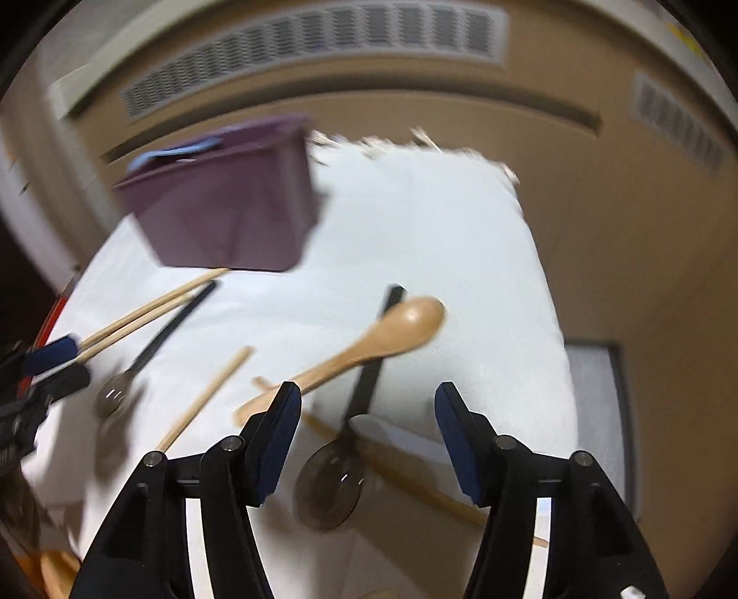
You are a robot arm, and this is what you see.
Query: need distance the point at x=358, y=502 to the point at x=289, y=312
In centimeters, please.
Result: From the point at x=358, y=502 to the point at x=289, y=312 it is 13.4 cm.
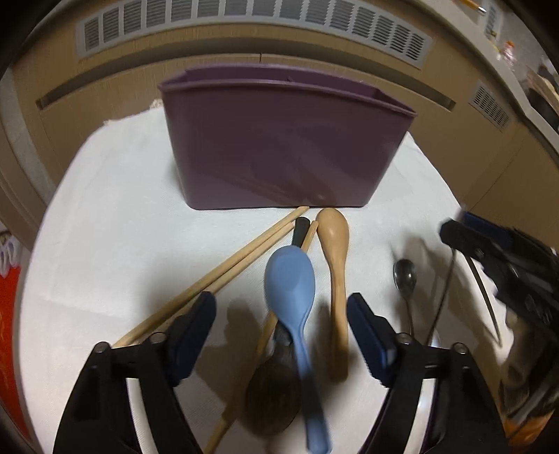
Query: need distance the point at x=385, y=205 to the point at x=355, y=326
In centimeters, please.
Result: From the point at x=385, y=205 to the point at x=355, y=326 it is 16.1 cm.
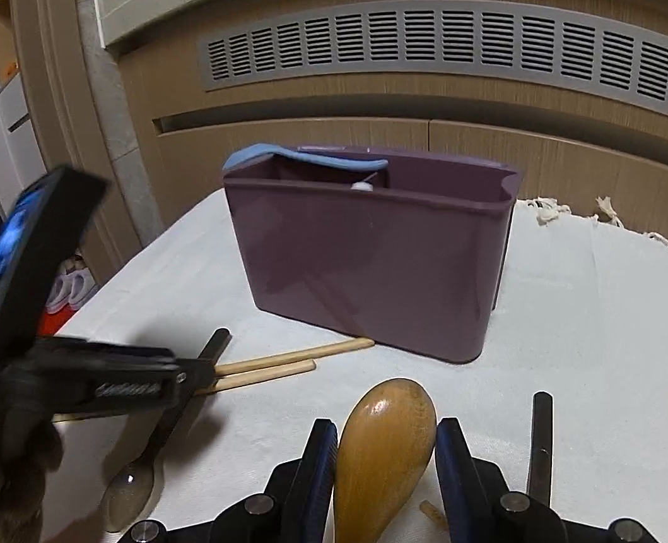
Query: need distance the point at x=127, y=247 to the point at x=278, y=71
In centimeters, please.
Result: From the point at x=127, y=247 to the point at x=278, y=71 it is 40.1 cm.
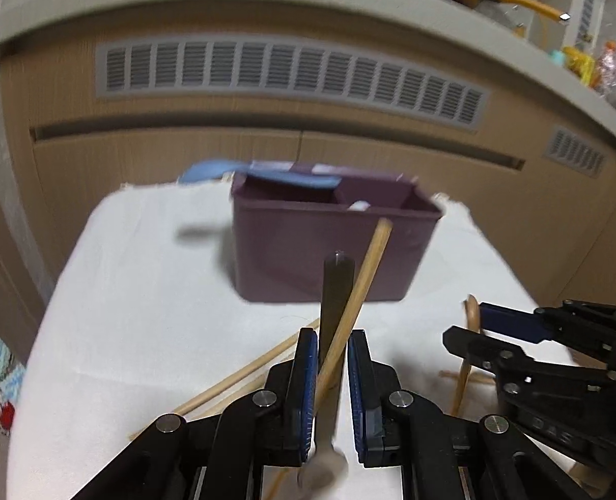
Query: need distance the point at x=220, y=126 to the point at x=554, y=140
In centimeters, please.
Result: From the point at x=220, y=126 to the point at x=554, y=140 it is 61.7 cm.
